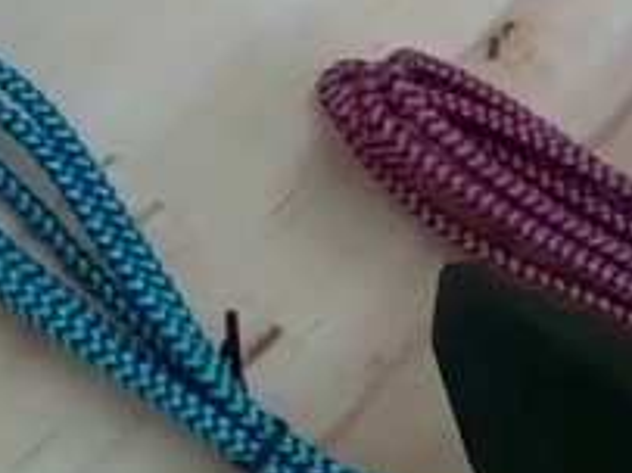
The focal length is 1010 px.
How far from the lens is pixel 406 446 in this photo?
0.160 meters

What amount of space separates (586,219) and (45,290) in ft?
0.281

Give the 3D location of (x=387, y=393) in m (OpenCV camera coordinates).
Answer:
(0.010, 0.023, 0.162)

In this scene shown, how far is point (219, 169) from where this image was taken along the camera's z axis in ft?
0.540

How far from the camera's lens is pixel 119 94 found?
6.40 inches

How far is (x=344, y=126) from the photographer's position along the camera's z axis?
0.558ft

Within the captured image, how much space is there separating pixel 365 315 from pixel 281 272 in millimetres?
15

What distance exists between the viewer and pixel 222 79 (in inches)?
6.71

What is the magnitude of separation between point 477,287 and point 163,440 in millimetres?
61

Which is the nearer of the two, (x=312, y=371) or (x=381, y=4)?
(x=312, y=371)

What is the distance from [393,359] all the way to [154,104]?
55 mm

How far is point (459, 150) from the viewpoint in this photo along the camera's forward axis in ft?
0.546

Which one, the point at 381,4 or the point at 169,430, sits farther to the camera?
the point at 381,4

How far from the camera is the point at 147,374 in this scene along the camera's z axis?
0.142 m

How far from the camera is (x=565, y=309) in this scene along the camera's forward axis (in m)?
0.102

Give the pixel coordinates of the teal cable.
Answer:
[113, 300]

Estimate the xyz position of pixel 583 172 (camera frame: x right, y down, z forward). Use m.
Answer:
(0.040, -0.010, 0.171)
